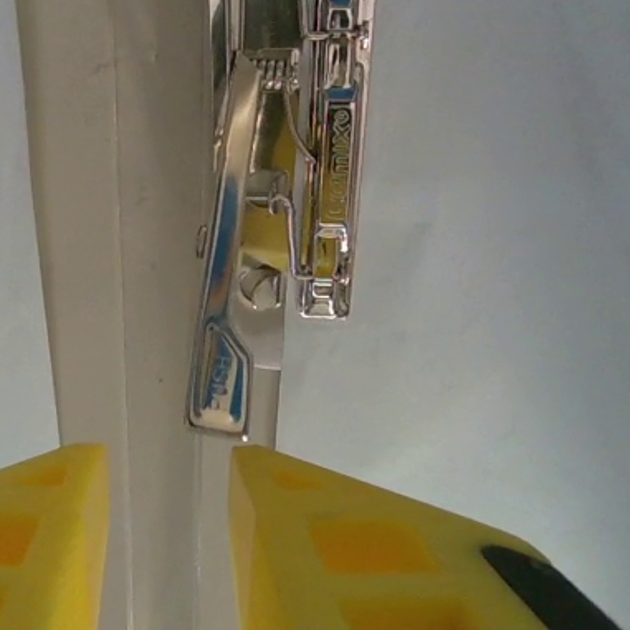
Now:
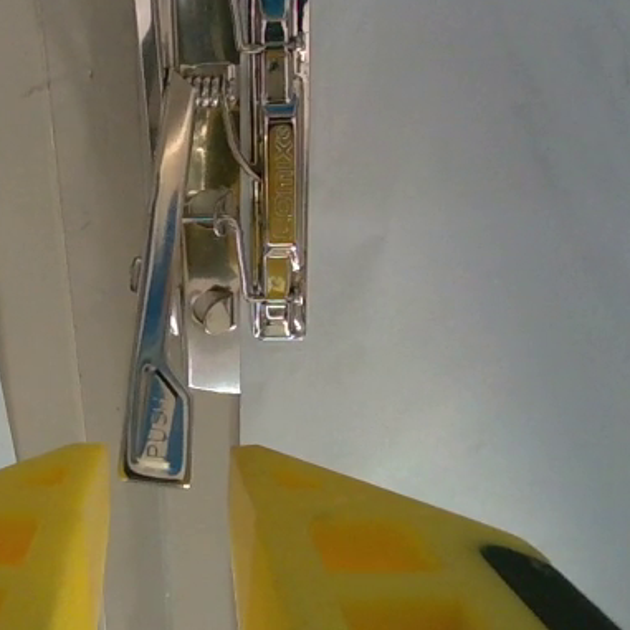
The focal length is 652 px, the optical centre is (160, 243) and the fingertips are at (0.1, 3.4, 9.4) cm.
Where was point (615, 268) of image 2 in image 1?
out of view
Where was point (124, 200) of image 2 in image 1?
[181, 178]
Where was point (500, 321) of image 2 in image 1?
[538, 311]
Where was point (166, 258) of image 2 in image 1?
[231, 226]
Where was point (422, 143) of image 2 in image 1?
[474, 132]
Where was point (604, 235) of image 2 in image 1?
out of view
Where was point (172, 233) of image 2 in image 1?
[236, 204]
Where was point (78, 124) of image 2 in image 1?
[141, 103]
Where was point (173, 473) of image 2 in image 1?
[233, 425]
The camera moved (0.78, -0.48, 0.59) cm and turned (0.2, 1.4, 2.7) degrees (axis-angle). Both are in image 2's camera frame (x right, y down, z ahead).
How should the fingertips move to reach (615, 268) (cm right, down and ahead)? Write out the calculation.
Match in image 1: out of view, so can't triangulate
Estimated depth ≈ 12.7 cm
Right of the camera = (x − centre x) × depth / focal length = (615 − 160) × 12.7 / 652 = 8.9 cm
Down from the camera = (y − centre y) × depth / focal length = (268 − 243) × 12.7 / 652 = 0.5 cm
Offset = (right, down, depth) − fingertips = (8.9, 0.5, 12.7) − (0.1, 3.4, 9.4) = (8.8, -2.9, 3.3) cm
If I closed now, would that point be between the fingertips? no
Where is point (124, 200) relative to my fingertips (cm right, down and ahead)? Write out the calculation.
Match in image 1: (181, 178)
Lens distortion: small
Corrected for the turn = (181, 178) rotated by (-0.2, -1.4, -2.7) degrees = (162, 180)
Disparity in x = 162 − 124 = 38 px
Pixels from centre = 162 − 160 = 2 px
Depth = (focal length × move right − pixels from centre × move ahead) / disparity = (652 × 0.78 − 2 × 0.59) / 38 = (508.56 − 1.18) / 38 = 507.38 / 38 = 13.4 cm
Right of the camera = (x − centre x) × depth / focal length = (124 − 160) × 13.4 / 652 = -0.7 cm
Down from the camera = (y − centre y) × depth / focal length = (200 − 243) × 13.4 / 652 = -0.9 cm
Offset = (right, down, depth) − fingertips = (-0.7, -0.9, 13.4) − (0.1, 3.4, 9.4) = (-0.8, -4.3, 4.0) cm
If I closed now, would that point be between the fingertips? no
